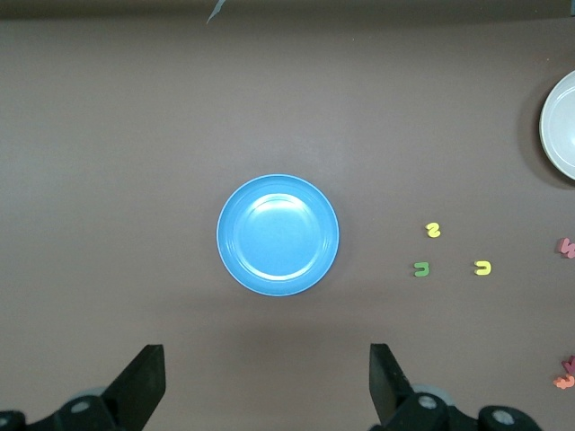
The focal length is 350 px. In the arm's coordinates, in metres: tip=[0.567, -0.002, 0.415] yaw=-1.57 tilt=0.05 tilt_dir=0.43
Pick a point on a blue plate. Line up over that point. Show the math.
Blue plate: pixel (278, 236)
Spot straight below the gripper: (290, 246)
Error right in the picture ≈ -0.020 m
Error up in the picture ≈ 0.016 m
Picture right, in the arm's axes = (cos(yaw), sin(yaw)) = (cos(-1.57), sin(-1.57)) = (0.001, -1.000)
Picture up, in the arm's axes = (-sin(yaw), cos(yaw)) = (1.000, 0.001)
Move = error right · picture right + error up · picture up = -0.020 · (0.001, -1.000) + 0.016 · (1.000, 0.001) = (0.016, 0.020) m
New position = tip + move = (0.567, -0.002) + (0.016, 0.020) = (0.583, 0.018) m
Distance to move = √(0.016² + 0.020²) = 0.026 m
Lined up already (within 0.02 m)? 0.026 ≥ 0.02, so no
